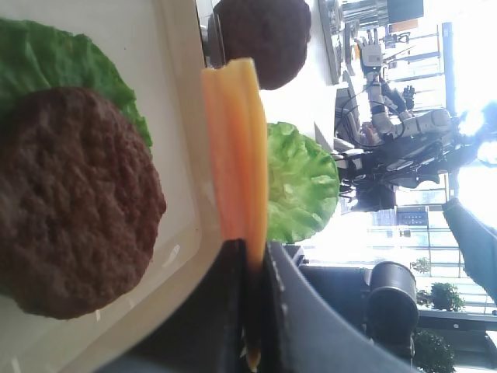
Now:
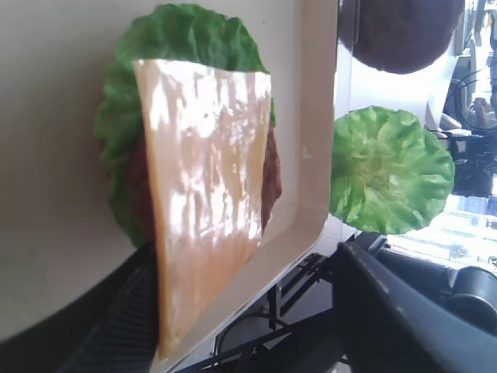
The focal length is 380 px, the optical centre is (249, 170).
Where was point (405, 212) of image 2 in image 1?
[305, 217]
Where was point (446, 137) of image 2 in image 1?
[342, 157]
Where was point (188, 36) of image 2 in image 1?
[25, 51]
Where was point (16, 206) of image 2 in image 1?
out of view
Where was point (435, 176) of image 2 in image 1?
[322, 177]
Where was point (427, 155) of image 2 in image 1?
[311, 158]
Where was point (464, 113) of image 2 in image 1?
[356, 137]
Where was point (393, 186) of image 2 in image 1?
[289, 194]
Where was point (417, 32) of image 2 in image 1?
[276, 49]
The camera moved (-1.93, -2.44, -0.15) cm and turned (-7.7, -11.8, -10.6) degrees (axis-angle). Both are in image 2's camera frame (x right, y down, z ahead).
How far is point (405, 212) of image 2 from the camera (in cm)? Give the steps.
Match in image 1: (305, 217)
Lens distortion: small
Without the rotation = (305, 217) rotated by (7.7, 11.8, 10.6) degrees = (382, 184)
Shift in y = 184 - 212 = -28 px
Pixels from centre = 184 - 170 = 14 px
Depth = (focal length × move down - pixels from centre × move ahead) / shift = (380 × (-2.44) - 14 × (-0.15)) / (-28) = (-927.2 - (-2.1)) / (-28) = -925.1 / (-28) = 33.0 cm
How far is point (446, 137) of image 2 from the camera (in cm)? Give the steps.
Match in image 1: (342, 157)
Lens distortion: small
Without the rotation = (342, 157) rotated by (7.7, 11.8, 10.6) degrees = (438, 129)
Shift in x = 438 - 446 = -8 px, too small to triangulate
Estimated depth ≈ 139.1 cm
